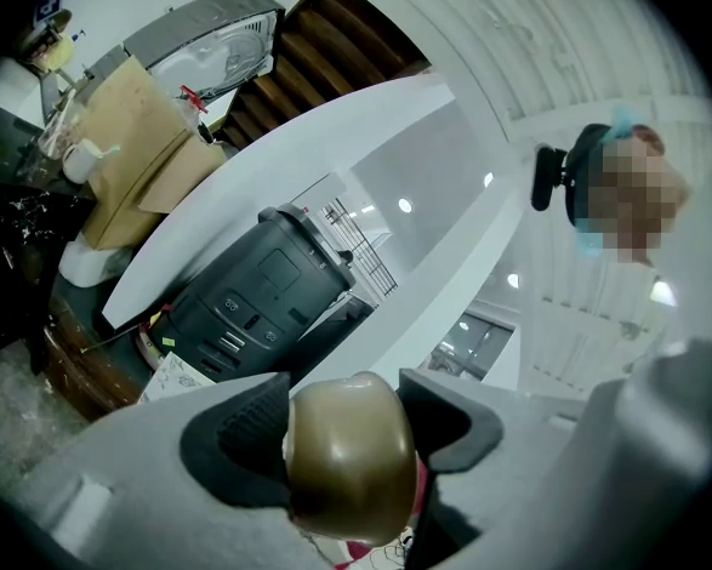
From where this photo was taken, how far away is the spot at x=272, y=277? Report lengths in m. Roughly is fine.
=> 0.72 m.
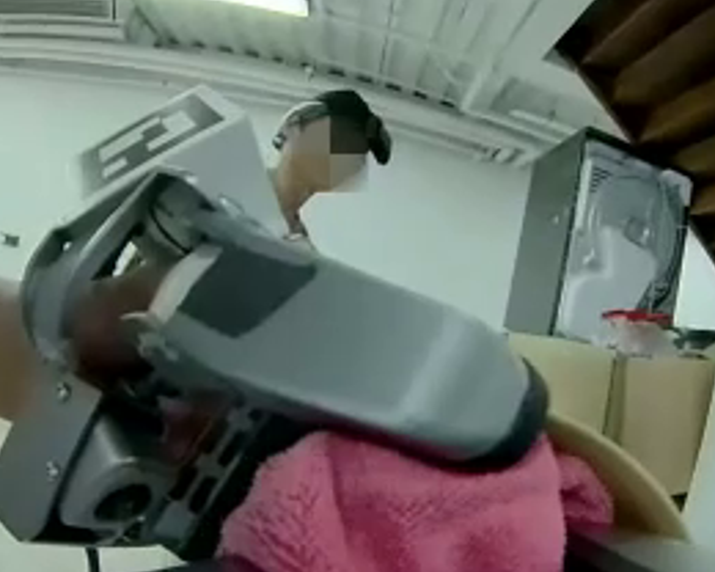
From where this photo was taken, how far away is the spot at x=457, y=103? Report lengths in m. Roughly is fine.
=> 3.21 m.
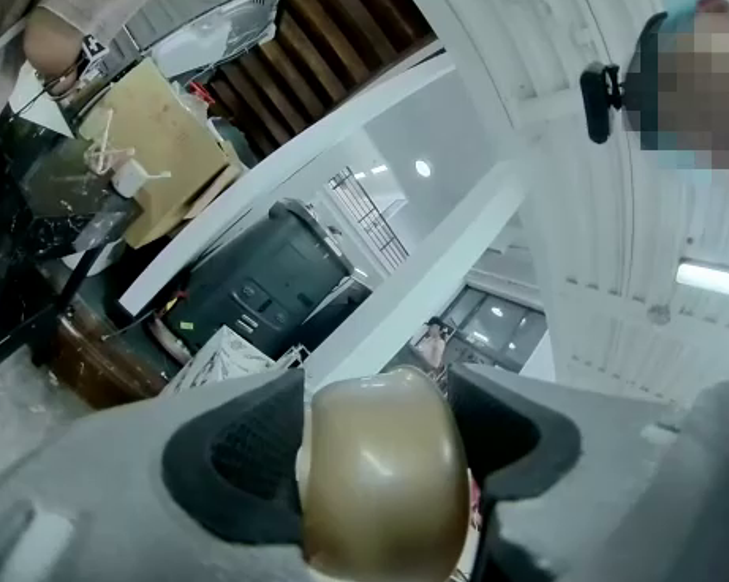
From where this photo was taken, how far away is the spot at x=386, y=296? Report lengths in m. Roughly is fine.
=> 1.22 m.
